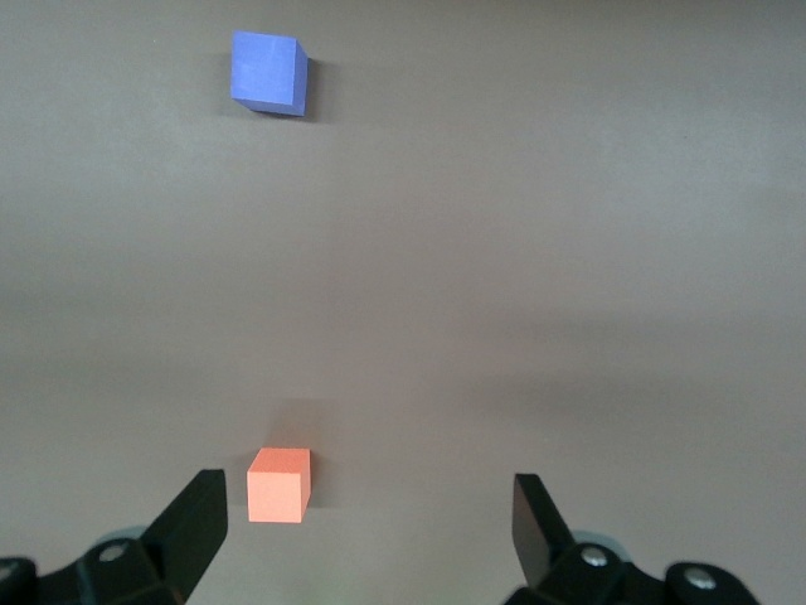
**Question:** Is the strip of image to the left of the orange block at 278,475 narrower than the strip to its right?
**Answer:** yes

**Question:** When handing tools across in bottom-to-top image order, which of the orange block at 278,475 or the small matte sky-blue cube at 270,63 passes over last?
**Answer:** the small matte sky-blue cube

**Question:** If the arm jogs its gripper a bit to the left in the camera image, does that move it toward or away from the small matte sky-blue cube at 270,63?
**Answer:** toward

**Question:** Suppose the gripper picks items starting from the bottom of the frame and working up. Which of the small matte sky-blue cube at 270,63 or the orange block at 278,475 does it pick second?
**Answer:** the small matte sky-blue cube

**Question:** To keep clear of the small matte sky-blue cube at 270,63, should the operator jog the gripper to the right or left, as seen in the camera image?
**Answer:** right

